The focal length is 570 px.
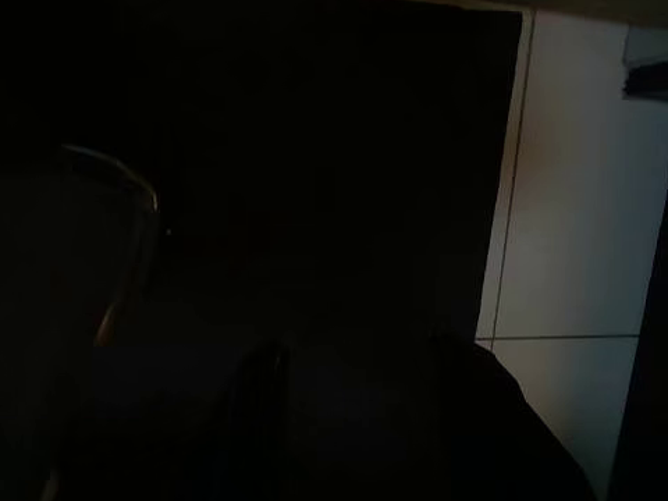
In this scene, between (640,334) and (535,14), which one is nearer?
(535,14)

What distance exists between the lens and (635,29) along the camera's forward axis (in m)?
0.654

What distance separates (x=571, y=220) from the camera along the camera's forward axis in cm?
69.3

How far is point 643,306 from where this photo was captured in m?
0.746

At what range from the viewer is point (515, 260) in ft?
2.228

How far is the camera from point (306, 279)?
1.947ft

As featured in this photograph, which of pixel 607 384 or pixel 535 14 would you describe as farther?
pixel 607 384

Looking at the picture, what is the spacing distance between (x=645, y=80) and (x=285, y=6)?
1.369 feet

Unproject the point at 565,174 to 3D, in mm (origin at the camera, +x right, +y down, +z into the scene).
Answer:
(274, -89, 680)

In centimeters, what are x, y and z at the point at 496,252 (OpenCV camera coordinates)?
(18.9, 0.3, 66.9)

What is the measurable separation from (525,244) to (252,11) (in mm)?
400

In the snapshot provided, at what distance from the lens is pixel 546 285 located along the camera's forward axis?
2.290 feet

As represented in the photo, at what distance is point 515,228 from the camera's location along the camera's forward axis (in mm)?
672

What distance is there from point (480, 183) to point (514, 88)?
4.35 inches

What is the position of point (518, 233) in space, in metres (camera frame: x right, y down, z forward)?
(0.216, -0.020, 0.674)

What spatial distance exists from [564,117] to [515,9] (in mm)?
139

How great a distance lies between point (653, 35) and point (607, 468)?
0.553m

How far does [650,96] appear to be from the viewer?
2.248 feet

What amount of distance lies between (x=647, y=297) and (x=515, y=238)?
8.62 inches

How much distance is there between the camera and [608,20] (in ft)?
2.083
